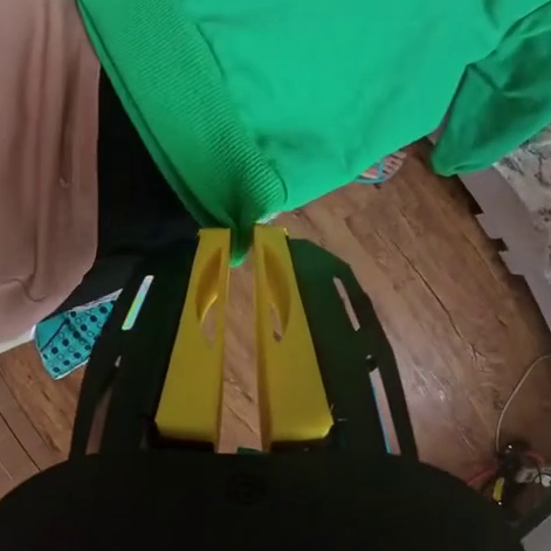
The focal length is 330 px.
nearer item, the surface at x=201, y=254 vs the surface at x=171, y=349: The surface at x=171, y=349.
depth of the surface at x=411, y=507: 4.7 cm.
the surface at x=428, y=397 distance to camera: 95.7 cm.
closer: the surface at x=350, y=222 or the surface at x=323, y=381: The surface at x=323, y=381.
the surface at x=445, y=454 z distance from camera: 98.5 cm.
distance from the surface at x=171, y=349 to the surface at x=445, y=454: 126.4 cm.
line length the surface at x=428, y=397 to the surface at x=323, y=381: 107.2 cm.
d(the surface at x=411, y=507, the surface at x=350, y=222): 87.7 cm.
